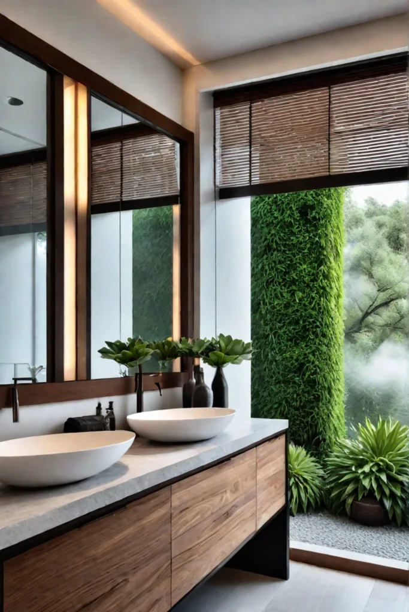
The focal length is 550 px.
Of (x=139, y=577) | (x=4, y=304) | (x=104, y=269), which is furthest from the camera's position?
(x=104, y=269)

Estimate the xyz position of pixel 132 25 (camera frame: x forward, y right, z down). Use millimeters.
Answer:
(2803, -370, -1434)

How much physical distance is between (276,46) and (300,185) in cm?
79

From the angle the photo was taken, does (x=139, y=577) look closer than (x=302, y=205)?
Yes

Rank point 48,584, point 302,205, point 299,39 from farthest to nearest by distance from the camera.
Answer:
1. point 302,205
2. point 299,39
3. point 48,584

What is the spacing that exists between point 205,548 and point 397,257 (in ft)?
10.2

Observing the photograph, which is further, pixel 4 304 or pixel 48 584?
pixel 4 304

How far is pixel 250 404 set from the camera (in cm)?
356

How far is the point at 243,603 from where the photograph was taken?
2479 mm

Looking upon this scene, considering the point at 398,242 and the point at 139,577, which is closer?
the point at 139,577

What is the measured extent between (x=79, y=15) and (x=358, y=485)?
10.4 ft

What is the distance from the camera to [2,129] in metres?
2.02

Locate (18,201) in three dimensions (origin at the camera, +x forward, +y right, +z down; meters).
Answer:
(2.09, -0.71, -0.40)

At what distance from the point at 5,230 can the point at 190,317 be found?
4.57 ft

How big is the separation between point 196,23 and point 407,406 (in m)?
3.02

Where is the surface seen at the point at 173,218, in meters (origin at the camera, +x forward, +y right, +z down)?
(3.12, -0.18, -0.50)

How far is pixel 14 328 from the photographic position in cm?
204

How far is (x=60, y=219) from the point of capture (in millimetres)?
2311

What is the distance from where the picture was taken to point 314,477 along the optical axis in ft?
12.8

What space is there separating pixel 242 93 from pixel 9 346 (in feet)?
7.11

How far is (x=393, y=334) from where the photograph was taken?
4.29 meters

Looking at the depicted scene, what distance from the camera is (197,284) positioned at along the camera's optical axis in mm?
3227

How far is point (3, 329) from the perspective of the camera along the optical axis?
1.99 metres
